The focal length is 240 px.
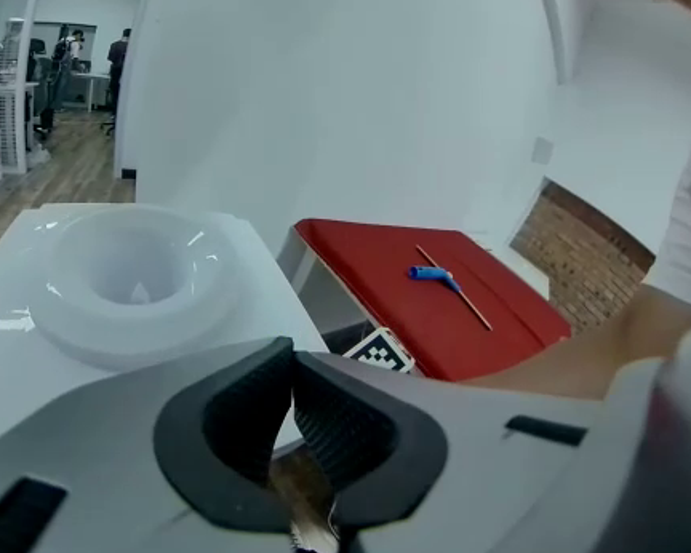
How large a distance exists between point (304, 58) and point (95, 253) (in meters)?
0.456

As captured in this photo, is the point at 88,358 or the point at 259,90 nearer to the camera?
the point at 88,358

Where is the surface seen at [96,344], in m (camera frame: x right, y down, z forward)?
(-0.142, 0.049, 0.097)

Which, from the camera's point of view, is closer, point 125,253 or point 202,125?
point 125,253

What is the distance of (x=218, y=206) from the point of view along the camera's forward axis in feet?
1.418

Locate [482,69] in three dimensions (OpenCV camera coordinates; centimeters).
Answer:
(53.2, -69.3, 64.2)

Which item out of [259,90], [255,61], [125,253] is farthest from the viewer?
[259,90]

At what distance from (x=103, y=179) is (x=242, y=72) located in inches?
85.51

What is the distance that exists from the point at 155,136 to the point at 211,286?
1.034 ft

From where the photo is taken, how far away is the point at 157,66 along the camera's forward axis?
7.78 inches

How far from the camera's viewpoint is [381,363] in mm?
312

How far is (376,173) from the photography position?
2.160 feet

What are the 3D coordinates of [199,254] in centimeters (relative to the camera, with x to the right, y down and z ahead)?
(-13.2, -1.7, 19.3)

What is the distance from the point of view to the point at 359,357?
31.5cm

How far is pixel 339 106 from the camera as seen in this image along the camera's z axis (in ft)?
1.455

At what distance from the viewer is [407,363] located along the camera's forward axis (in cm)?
31.0

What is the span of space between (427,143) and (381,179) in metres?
0.218

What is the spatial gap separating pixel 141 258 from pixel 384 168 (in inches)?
25.83

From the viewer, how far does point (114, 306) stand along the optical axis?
116 millimetres

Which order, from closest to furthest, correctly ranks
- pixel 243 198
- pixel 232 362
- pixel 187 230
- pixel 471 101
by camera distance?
1. pixel 232 362
2. pixel 187 230
3. pixel 243 198
4. pixel 471 101

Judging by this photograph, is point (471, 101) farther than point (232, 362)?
Yes

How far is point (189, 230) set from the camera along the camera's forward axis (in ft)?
0.678

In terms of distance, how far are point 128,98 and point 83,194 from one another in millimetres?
858
